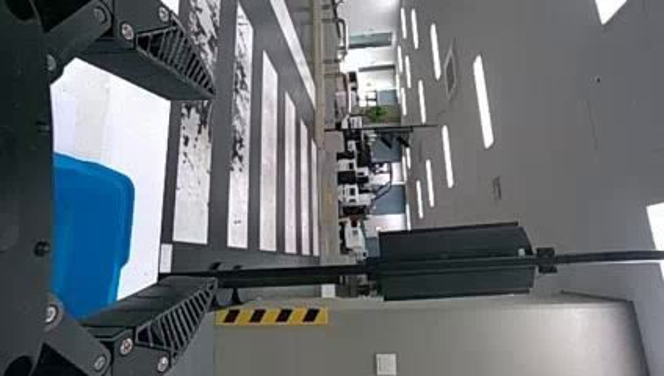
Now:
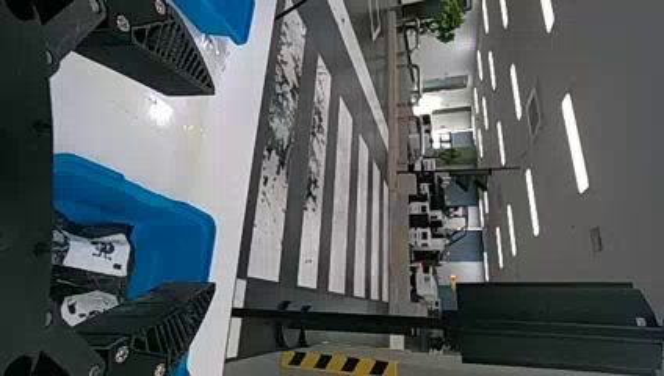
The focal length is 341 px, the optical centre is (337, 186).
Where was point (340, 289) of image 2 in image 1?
[271, 246]
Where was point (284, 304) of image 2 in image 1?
[214, 265]
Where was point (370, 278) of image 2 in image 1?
[301, 234]
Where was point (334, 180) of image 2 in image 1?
[260, 139]
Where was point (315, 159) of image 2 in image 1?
[239, 117]
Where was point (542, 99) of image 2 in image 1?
[458, 60]
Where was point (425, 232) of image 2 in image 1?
[352, 188]
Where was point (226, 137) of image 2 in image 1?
[137, 93]
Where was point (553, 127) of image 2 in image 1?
[466, 87]
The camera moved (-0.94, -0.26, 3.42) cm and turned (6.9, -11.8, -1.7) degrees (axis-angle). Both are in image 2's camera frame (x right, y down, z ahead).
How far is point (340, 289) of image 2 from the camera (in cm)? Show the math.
In image 1: (271, 246)
Lens distortion: small
Corrected for the turn = (271, 246) rotated by (-6.9, 11.8, 1.7) degrees = (339, 287)
Shift in y = 287 − 289 = -2 px, too small to triangulate
Depth ≈ 370.8 cm
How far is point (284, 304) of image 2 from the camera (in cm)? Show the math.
In image 1: (214, 265)
Lens distortion: small
Corrected for the turn = (214, 265) rotated by (-6.9, 11.8, 1.7) degrees = (283, 302)
Shift in y = 302 − 304 = -2 px, too small to triangulate
Depth ≈ 244.6 cm
